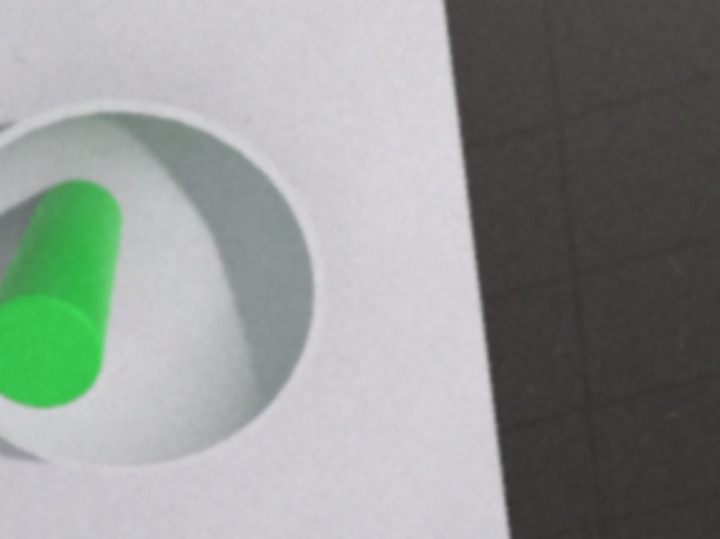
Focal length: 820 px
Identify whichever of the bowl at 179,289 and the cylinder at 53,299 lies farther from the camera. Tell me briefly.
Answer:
Farther: the bowl
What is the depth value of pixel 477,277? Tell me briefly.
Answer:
It's 27.3 cm away.
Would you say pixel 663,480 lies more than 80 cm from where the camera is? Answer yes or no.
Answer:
no
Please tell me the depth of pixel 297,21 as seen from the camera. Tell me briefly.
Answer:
23.2 cm, roughly.
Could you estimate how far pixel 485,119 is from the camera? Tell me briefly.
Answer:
Somewhere near 25.5 cm.
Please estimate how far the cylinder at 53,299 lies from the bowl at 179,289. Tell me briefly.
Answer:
It's about 9.9 cm.
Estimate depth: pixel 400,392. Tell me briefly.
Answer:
Maybe 28.3 cm.
